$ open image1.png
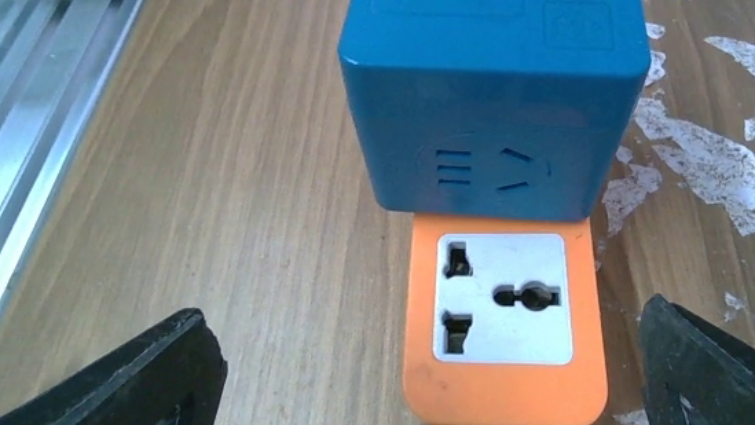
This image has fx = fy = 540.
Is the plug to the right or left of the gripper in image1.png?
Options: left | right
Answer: right
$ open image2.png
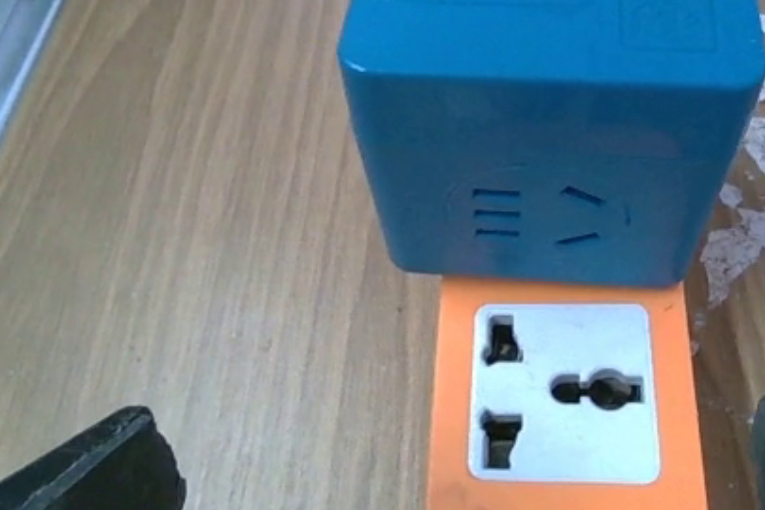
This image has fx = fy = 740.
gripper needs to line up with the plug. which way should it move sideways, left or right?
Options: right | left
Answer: right
